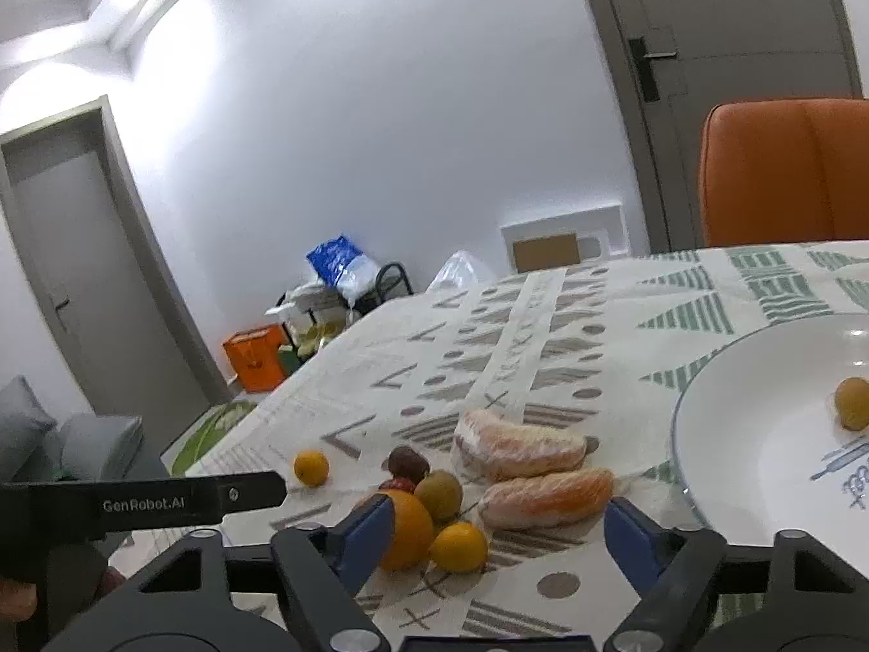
Does a band rising from the image's bottom edge touch the small brown round fruit at <855, 397> before it touches the small orange fruit at <460, 546>?
A. yes
B. no
B
Suppose the image is a map with north at the top. Is the small orange fruit at <460, 546> north of the small brown round fruit at <855, 397>?
A. no
B. yes
A
Pick the item nearer the photo's right edge: the small brown round fruit at <855, 397> or the small orange fruit at <460, 546>?
A. the small orange fruit
B. the small brown round fruit
B
If we cropped this photo down to only its right half, would the small brown round fruit at <855, 397> still be in it?
A. yes
B. no
A
